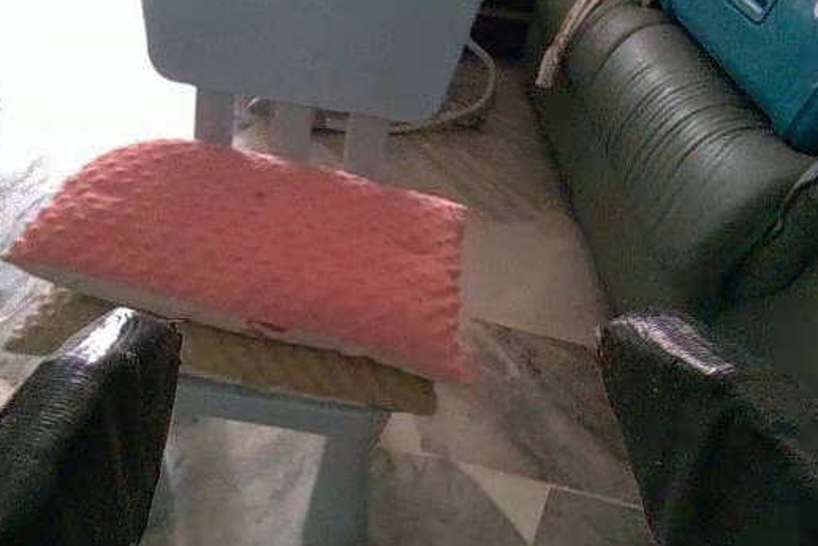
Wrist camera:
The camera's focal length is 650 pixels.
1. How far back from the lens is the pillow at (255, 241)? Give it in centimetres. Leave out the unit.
60.3
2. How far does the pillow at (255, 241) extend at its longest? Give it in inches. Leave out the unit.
16.0
